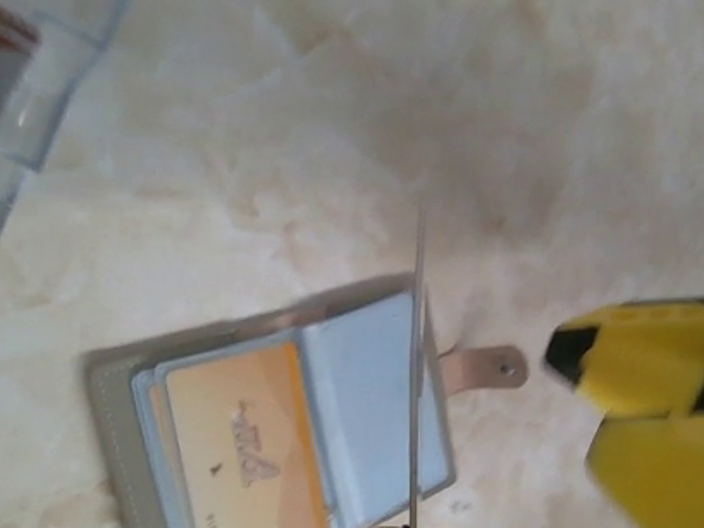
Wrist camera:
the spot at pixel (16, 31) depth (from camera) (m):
0.155
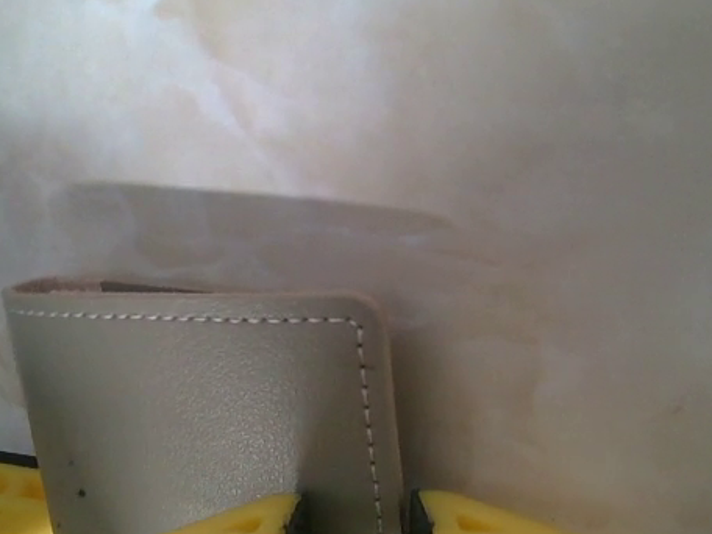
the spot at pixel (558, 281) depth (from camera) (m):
0.078
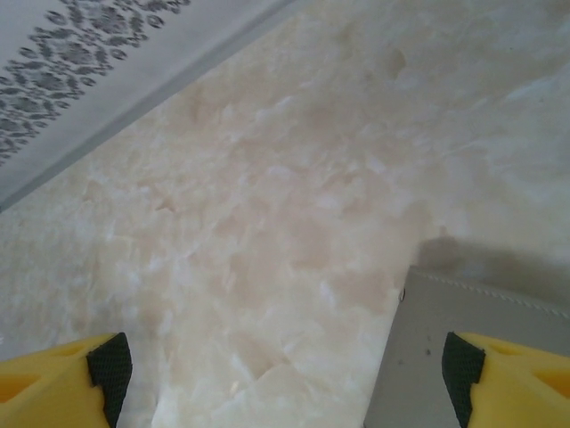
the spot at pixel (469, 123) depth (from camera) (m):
0.182
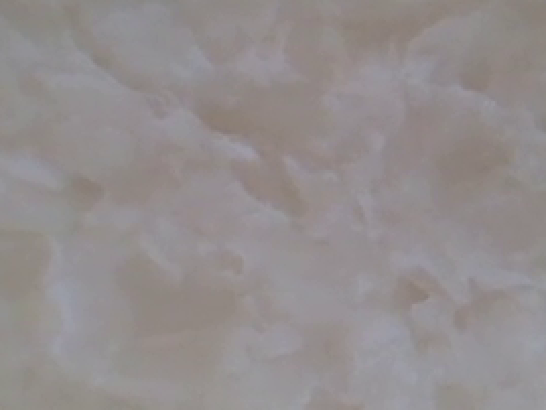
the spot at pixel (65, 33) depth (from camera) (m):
0.263
